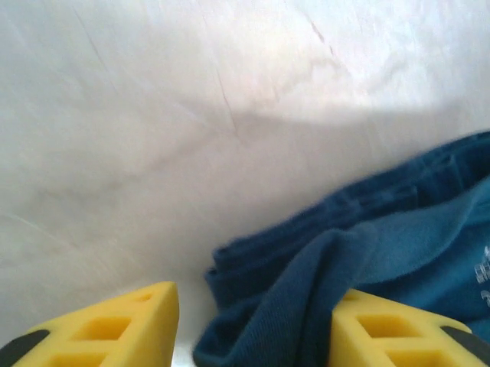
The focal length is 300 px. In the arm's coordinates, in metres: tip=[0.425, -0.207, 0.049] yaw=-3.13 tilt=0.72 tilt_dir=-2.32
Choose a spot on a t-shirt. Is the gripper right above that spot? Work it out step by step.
T-shirt: at (398, 245)
Going straight down, the gripper lands at: (243, 298)
Gap right in the picture ≈ 0.033 m
Gap up in the picture ≈ 0.017 m
Picture right, in the arm's axes = (cos(yaw), sin(yaw)) = (cos(-3.13), sin(-3.13)) = (-1.000, -0.012)
Picture up, in the arm's axes = (-sin(yaw), cos(yaw)) = (0.012, -1.000)
Move = gap right * picture right + gap up * picture up = 0.033 * (-1.000, -0.012) + 0.017 * (0.012, -1.000) = (-0.033, -0.017) m
Goal = tip + move = (0.425, -0.207) + (-0.033, -0.017) = (0.392, -0.224) m
Length of the move = sqrt((-0.033)^2 + (-0.017)^2) = 0.037 m
Lined up (within 0.02 m)? 0.037 >= 0.02, so no
